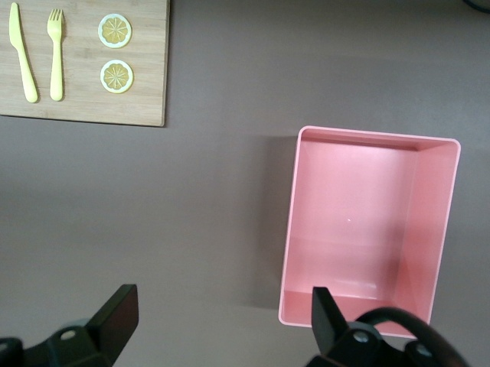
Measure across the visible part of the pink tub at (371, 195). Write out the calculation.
True span ≈ 24.8 cm
Opposite edges: (289, 223), (443, 240)
Span in pixels = √((443 - 289)² + (240 - 223)²) = 155 px
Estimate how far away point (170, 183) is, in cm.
56.1
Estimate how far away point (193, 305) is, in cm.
58.9
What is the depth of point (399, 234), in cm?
55.1
